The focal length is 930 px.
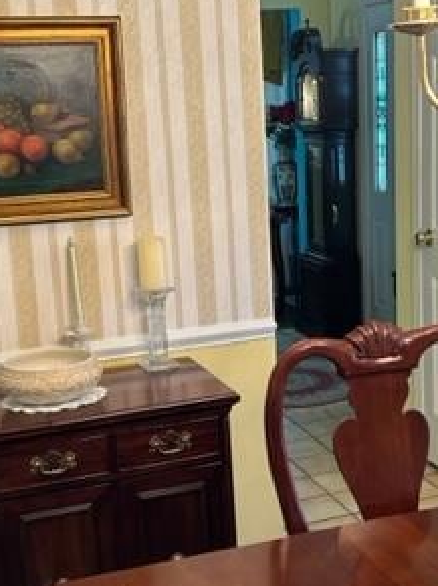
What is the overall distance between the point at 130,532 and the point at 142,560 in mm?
92

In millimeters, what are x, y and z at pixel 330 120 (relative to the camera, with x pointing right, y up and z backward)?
(699, 1087, -5804)

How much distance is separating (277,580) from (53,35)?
5.75 feet

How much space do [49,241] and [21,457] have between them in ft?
2.26

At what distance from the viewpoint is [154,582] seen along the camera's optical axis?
156cm

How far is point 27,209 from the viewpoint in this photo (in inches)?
108

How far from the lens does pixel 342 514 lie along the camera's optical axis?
3693mm

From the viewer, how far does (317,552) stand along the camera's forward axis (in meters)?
1.62

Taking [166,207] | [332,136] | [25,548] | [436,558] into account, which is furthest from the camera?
[332,136]

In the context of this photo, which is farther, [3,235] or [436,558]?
[3,235]

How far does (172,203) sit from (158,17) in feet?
1.82

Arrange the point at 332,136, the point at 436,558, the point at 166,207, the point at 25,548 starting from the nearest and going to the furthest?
the point at 436,558 < the point at 25,548 < the point at 166,207 < the point at 332,136

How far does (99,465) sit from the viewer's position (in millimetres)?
2471

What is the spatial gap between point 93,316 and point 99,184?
0.40 m

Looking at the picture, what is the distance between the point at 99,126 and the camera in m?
2.75

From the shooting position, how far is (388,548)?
161 centimetres

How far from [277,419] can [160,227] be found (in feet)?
3.76

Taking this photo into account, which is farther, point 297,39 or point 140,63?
point 297,39

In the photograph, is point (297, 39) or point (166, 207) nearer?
point (166, 207)

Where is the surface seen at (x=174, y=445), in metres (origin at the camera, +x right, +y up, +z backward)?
(-0.12, -0.41, -2.53)

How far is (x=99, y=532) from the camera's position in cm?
250

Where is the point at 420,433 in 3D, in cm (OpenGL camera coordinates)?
(41, -29, -189)

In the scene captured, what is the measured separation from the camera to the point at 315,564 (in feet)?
5.17
